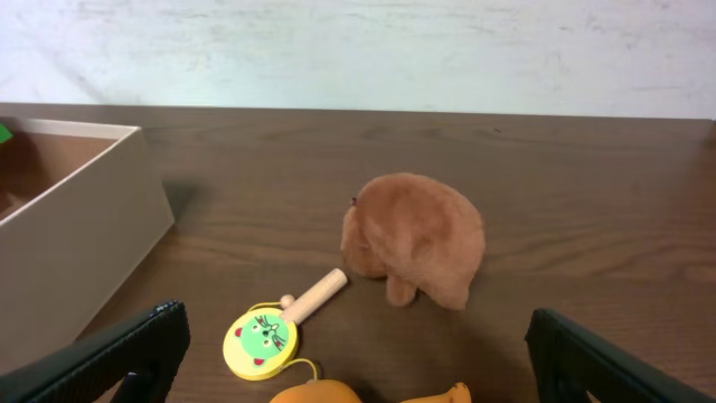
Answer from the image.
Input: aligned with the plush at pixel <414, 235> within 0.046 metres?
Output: no
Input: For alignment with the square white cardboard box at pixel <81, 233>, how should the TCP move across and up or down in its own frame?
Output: 0.19 metres to the left / 0.05 metres down
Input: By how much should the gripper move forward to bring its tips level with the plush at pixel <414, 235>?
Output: about 0.14 metres
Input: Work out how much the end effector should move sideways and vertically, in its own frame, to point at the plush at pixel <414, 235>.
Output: 0.04 metres to the right / 0.05 metres down
